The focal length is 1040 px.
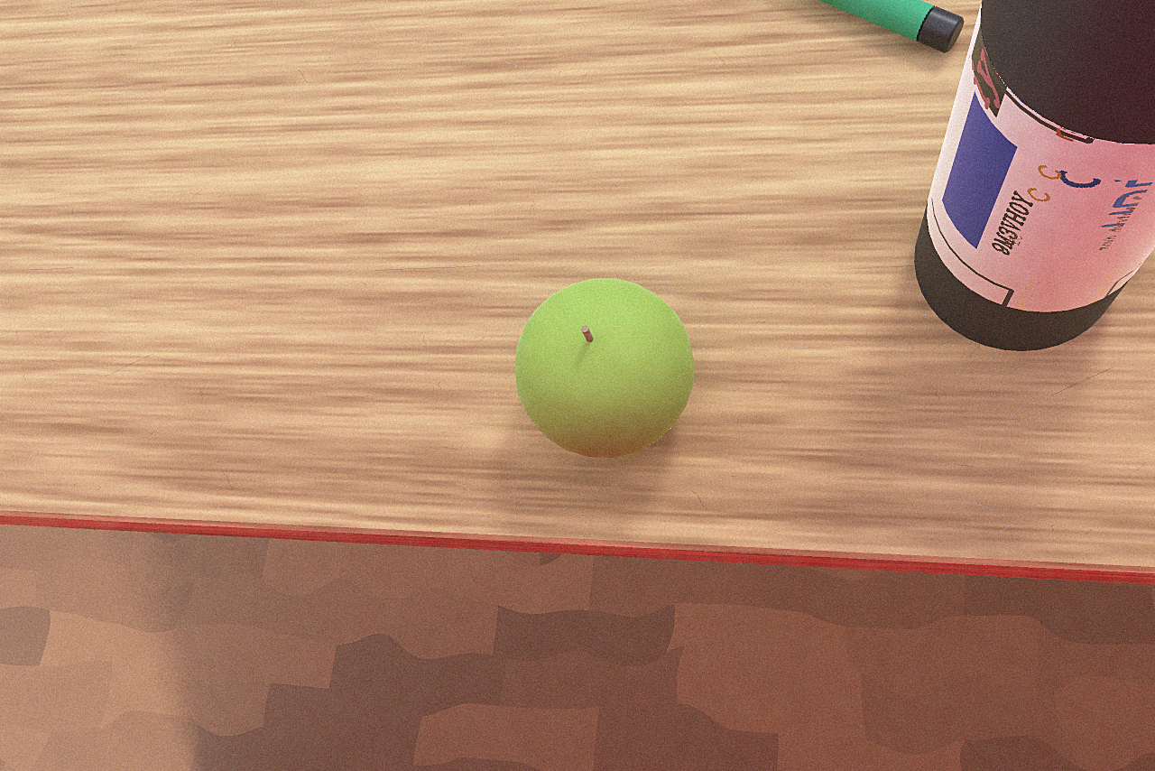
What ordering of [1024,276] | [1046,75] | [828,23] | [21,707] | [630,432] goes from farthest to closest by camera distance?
1. [21,707]
2. [828,23]
3. [630,432]
4. [1024,276]
5. [1046,75]

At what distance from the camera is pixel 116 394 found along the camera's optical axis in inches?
18.33

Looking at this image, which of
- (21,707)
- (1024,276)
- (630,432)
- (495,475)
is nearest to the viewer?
(1024,276)

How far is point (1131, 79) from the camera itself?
0.237 metres

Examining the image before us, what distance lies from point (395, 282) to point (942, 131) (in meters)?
0.240

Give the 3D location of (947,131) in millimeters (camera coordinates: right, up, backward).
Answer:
(118, 81, -333)

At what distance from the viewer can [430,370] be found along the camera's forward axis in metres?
0.441

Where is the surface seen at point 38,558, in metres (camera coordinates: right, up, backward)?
(-0.680, -0.218, -1.315)

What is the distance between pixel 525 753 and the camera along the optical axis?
1132 mm

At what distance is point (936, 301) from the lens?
0.400 metres

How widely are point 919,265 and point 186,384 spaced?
0.314 meters

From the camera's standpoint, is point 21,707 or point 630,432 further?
point 21,707

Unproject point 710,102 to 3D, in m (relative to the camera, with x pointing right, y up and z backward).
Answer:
(0.058, 0.124, -0.456)

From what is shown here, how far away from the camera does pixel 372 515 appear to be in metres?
0.426

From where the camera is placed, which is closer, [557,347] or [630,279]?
[557,347]

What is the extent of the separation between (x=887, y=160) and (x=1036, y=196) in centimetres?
14.3

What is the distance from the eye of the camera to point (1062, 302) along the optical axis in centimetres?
35.3

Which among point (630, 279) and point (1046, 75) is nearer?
point (1046, 75)

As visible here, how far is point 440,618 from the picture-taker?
3.924ft

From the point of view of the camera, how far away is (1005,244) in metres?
0.327

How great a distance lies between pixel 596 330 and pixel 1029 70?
0.529 feet

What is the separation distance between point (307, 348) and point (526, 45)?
173mm

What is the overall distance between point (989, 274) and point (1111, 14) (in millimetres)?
133
